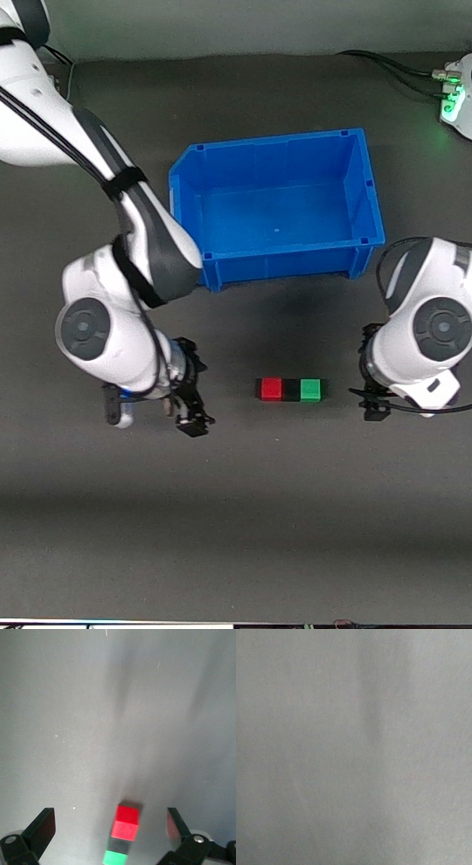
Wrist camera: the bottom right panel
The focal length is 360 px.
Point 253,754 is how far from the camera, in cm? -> About 24.3cm
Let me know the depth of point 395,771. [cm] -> About 24.0cm
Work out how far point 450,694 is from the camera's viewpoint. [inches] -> About 9.0in
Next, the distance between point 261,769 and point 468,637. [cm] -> About 15.6cm
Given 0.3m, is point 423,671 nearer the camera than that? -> Yes
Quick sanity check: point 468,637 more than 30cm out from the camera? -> No
